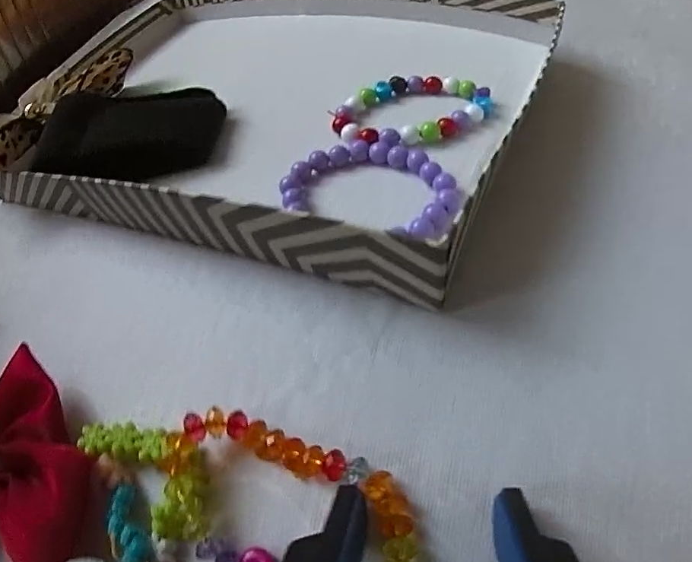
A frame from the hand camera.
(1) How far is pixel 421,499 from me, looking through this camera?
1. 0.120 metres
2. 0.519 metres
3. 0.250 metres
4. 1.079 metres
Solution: 1. 0.120 metres
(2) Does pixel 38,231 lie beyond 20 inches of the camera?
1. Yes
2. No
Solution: 2. No
